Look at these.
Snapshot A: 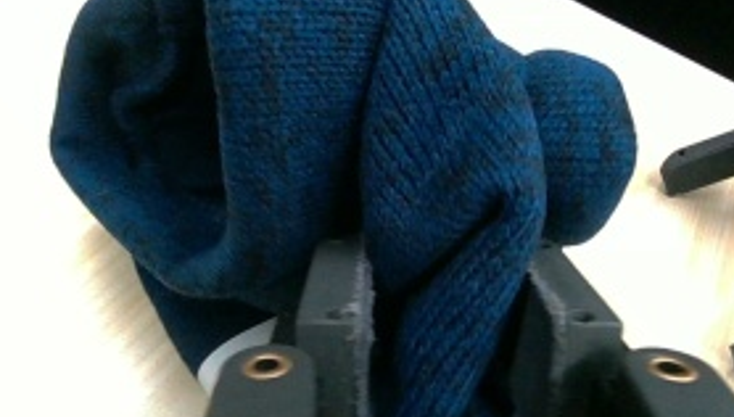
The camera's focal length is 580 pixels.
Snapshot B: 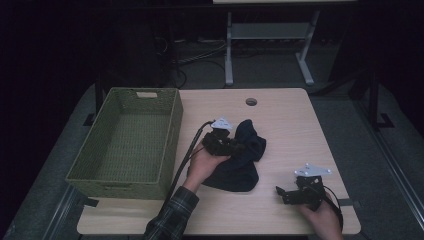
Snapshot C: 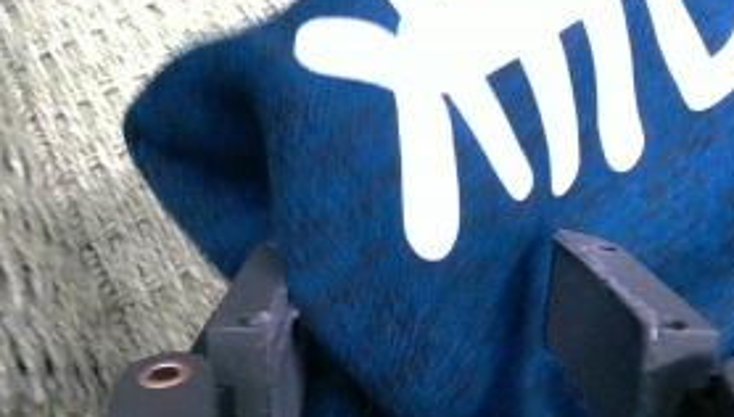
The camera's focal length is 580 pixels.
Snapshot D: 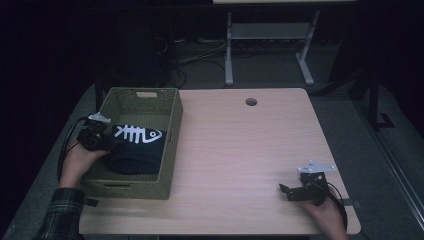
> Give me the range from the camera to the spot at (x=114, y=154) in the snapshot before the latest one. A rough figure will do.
Somewhere near 205 millimetres.
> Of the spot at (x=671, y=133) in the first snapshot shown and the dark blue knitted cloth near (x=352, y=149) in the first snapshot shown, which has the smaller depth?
That would be the dark blue knitted cloth near (x=352, y=149) in the first snapshot shown.
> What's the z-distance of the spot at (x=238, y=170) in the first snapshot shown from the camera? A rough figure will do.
Roughly 93 millimetres.
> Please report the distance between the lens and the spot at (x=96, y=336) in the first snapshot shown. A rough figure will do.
The spot at (x=96, y=336) in the first snapshot shown sits about 181 millimetres away.
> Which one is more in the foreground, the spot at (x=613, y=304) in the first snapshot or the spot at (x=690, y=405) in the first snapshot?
The spot at (x=690, y=405) in the first snapshot sits closer.
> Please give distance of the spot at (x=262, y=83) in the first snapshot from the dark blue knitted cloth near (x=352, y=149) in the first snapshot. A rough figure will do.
18 millimetres or so.
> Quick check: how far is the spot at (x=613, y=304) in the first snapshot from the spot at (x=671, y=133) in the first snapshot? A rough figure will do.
I'd say 130 millimetres.
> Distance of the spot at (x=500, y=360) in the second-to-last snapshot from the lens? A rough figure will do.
I'd estimate 96 millimetres.
